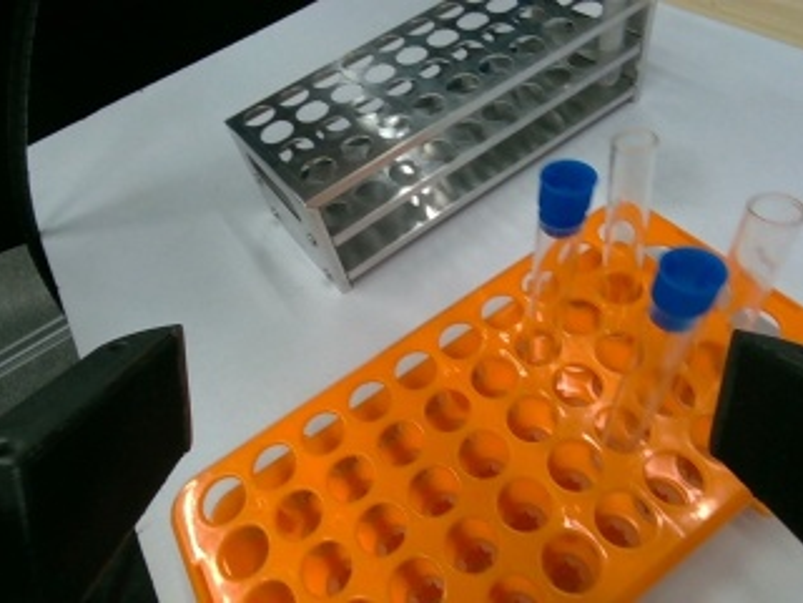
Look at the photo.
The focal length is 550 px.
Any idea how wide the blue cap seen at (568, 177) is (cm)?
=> Something like 1.4 cm.
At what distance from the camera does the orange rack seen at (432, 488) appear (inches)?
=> Its depth is about 7.8 in.
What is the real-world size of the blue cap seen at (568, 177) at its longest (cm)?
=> It's about 2.1 cm long.
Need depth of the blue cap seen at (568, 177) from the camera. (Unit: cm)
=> About 15.8 cm.
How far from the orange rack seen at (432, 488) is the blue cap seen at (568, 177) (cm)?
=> Looks like 11.8 cm.
